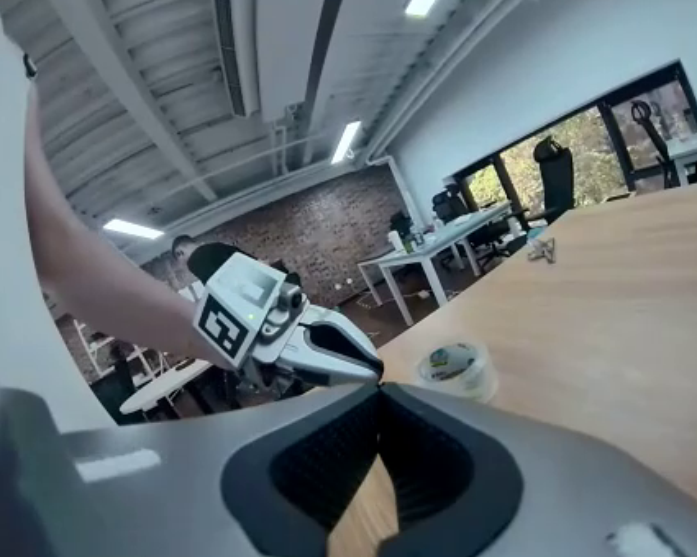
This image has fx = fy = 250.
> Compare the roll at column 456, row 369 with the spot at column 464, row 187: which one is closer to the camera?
It looks like the roll at column 456, row 369 is nearer.
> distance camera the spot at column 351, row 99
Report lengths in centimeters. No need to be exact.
About 281 centimeters.
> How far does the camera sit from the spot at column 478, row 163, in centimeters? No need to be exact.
287 centimeters or so.
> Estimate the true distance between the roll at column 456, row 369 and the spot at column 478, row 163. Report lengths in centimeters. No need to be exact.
Estimated: 347 centimeters.
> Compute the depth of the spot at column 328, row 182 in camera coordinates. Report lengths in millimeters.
The depth is 4263 millimeters.
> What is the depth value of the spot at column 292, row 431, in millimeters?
That's 68 millimeters.
